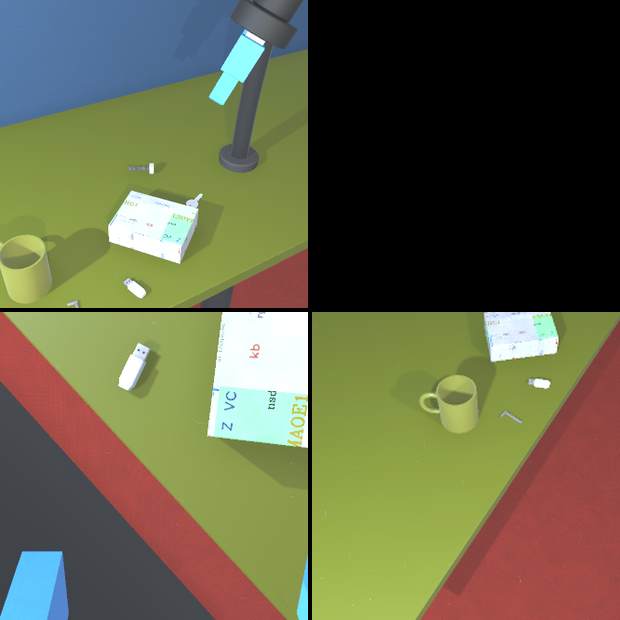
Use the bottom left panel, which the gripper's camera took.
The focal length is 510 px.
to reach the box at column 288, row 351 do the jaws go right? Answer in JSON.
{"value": true}

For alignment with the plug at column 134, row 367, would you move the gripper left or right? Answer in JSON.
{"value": "left"}

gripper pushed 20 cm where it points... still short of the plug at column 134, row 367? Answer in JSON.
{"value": true}

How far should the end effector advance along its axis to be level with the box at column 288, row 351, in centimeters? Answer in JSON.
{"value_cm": 28.3}

